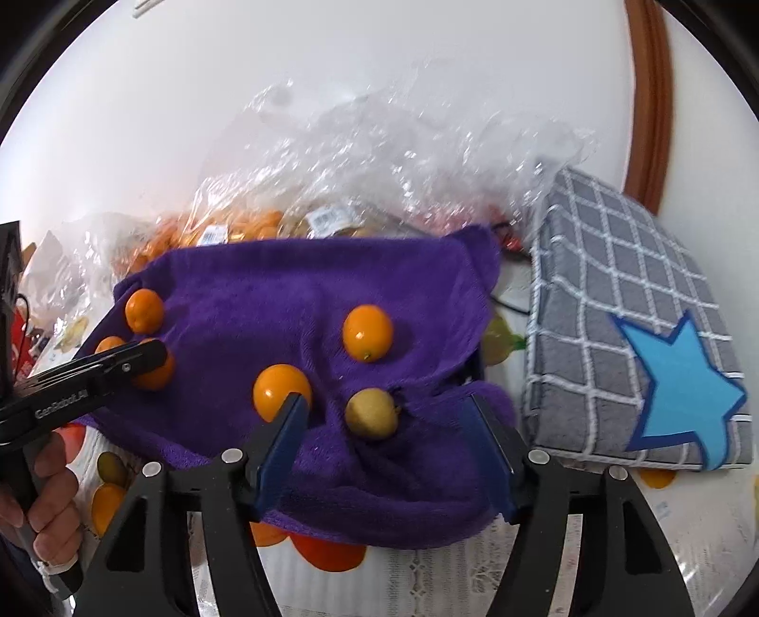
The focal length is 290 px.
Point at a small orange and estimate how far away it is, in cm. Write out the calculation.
Location: (367, 326)
Opposite edges: (367, 304), (367, 362)
Size in the image = 362 − 304 = 58 px
Physical size ≈ 3.5 cm
Distance = focal length × physical size / size in the image = 290 × 3.5 / 58 = 17.5 cm
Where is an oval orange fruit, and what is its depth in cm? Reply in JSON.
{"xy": [143, 311], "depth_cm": 19.5}
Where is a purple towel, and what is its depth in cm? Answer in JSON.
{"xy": [249, 307], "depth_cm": 23.4}
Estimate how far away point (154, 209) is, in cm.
38.0
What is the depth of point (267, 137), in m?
0.298
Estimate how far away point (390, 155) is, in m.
0.283
